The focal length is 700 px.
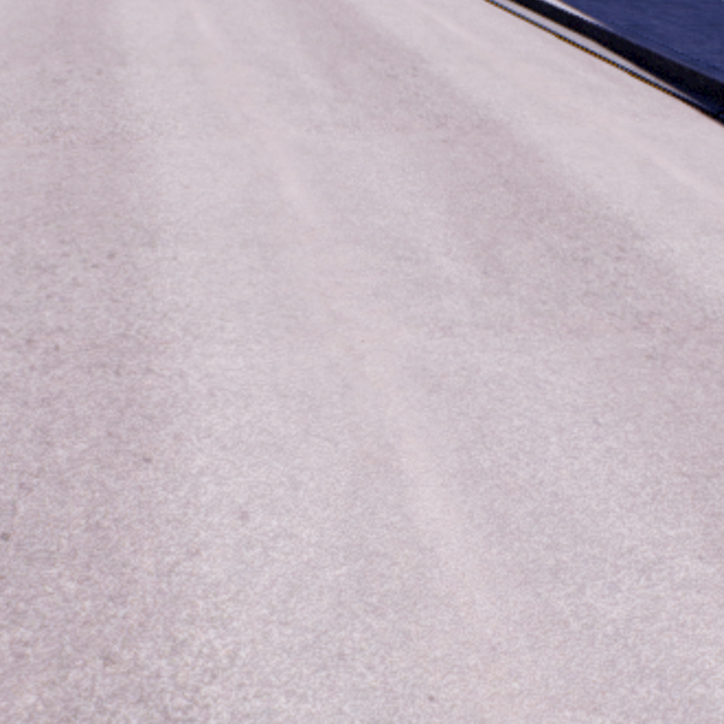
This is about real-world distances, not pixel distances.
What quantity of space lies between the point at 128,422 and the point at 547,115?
636cm

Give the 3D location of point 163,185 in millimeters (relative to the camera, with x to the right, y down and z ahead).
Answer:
(-1580, -1401, 6007)

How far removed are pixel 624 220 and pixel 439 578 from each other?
4127mm

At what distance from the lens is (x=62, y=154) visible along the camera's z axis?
6430mm

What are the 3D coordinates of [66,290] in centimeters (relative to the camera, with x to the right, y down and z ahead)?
(-182, -42, 463)

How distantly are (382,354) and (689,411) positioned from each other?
1.79 m

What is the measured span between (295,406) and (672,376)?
2248mm

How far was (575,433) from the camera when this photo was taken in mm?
3640

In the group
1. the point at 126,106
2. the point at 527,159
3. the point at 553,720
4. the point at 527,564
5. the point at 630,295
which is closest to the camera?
the point at 553,720

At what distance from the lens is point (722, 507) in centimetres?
322

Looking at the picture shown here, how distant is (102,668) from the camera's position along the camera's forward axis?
8.28 ft

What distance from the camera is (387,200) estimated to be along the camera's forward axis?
5975 mm

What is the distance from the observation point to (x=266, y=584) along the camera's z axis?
9.27 ft

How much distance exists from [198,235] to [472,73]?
556 cm

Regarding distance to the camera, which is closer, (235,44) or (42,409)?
(42,409)

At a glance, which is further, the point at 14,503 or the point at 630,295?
the point at 630,295

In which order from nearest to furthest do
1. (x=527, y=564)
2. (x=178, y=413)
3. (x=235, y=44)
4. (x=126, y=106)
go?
1. (x=527, y=564)
2. (x=178, y=413)
3. (x=126, y=106)
4. (x=235, y=44)

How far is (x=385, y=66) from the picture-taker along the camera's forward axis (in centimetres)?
934

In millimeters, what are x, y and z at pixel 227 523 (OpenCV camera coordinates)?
(-580, 721, 3090)

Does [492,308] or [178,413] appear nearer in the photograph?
[178,413]

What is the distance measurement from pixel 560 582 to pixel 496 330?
194cm

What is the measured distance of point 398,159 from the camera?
675cm

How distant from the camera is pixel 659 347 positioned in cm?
434
